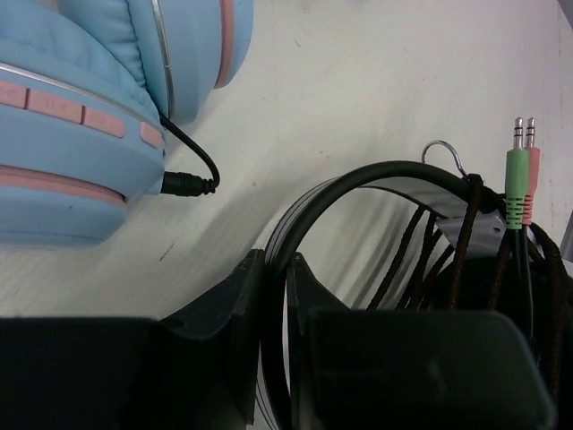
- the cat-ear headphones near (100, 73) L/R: left
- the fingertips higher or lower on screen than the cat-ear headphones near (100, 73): lower
